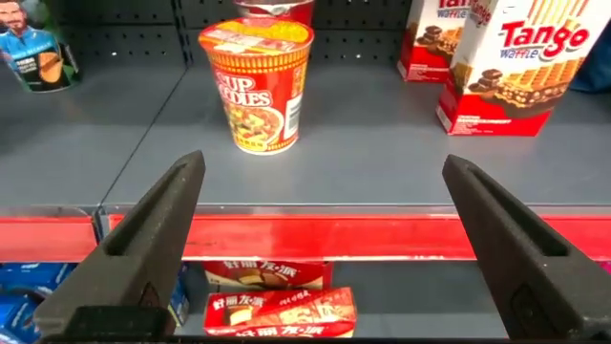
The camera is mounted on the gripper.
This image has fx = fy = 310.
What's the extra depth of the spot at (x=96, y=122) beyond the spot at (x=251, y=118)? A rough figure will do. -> 78 mm
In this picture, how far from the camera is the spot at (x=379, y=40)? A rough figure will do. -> 470 mm
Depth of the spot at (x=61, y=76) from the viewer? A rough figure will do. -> 408 mm
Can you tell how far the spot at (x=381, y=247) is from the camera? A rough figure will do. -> 258 mm
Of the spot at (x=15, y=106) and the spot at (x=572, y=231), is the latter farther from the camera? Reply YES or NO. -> NO
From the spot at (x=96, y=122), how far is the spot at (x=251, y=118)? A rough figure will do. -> 209 mm
